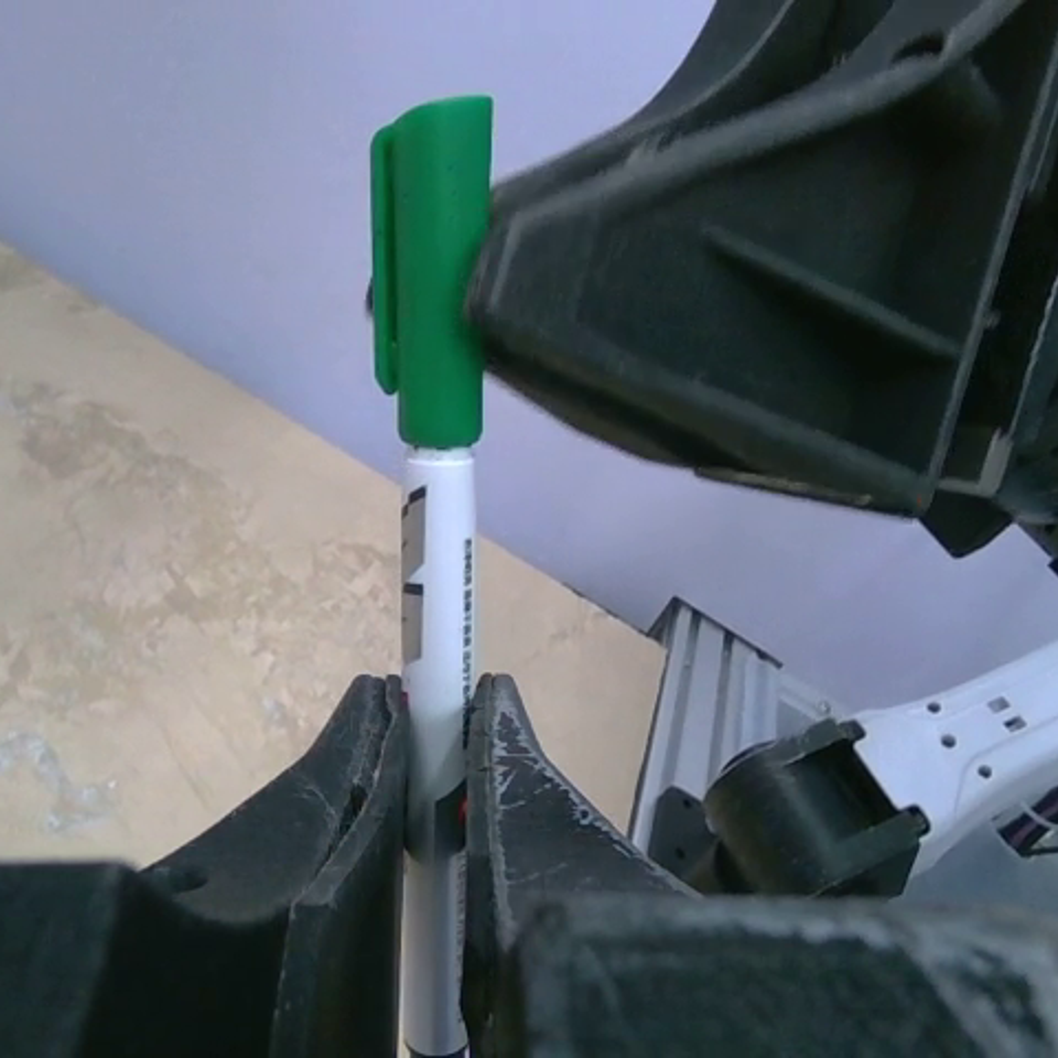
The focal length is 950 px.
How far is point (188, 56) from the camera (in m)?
0.638
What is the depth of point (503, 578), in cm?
67.8
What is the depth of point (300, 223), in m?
0.669
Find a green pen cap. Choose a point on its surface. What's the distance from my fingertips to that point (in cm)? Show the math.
Where the fingertips would meet: at (446, 692), depth ≈ 14.8 cm
Green pen cap: at (433, 265), depth ≈ 11.4 cm
Forward = object depth - fingertip depth = 11.4 - 14.8 = -3.4 cm
Right of the fingertips ≈ 0.0 cm
Down from the fingertips ≈ -5.7 cm
Total distance = sqrt(forward^2 + right^2 + down^2) = sqrt((-3.4)^2 + 0.0^2 + (-5.7)^2) = 6.6 cm
